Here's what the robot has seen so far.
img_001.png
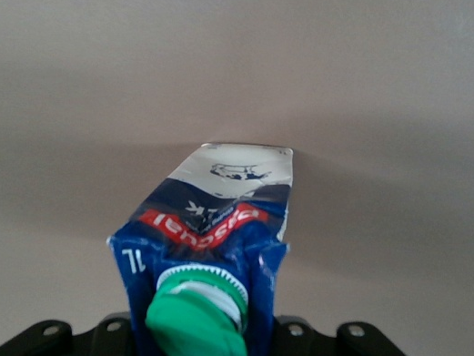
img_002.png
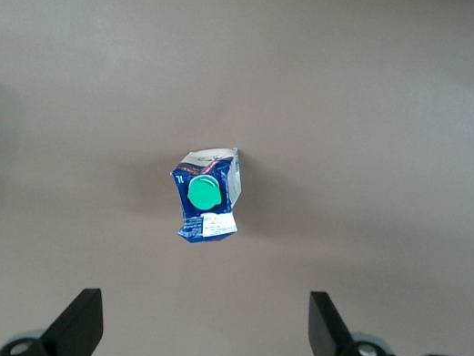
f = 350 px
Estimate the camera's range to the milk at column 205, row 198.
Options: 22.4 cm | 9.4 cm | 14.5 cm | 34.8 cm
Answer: 34.8 cm
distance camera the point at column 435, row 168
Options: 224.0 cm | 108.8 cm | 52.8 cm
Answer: 52.8 cm
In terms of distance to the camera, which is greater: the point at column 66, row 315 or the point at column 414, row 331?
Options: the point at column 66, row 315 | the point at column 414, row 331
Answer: the point at column 414, row 331
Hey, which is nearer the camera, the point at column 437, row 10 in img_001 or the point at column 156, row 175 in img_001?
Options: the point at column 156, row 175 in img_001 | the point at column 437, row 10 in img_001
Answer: the point at column 437, row 10 in img_001
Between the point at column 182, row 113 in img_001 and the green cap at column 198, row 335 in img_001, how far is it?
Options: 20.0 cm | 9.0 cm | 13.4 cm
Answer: 20.0 cm
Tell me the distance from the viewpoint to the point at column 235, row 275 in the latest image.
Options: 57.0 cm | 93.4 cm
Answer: 57.0 cm
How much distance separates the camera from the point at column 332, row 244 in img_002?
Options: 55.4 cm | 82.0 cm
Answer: 55.4 cm
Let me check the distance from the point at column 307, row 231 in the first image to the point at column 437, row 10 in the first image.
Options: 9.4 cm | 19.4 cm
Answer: 19.4 cm
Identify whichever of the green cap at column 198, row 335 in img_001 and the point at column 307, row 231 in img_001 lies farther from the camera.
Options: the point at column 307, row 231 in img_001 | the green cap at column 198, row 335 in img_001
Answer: the point at column 307, row 231 in img_001
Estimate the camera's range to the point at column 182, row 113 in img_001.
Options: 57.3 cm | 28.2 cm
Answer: 28.2 cm
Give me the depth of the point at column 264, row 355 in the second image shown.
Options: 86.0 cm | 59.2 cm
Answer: 59.2 cm
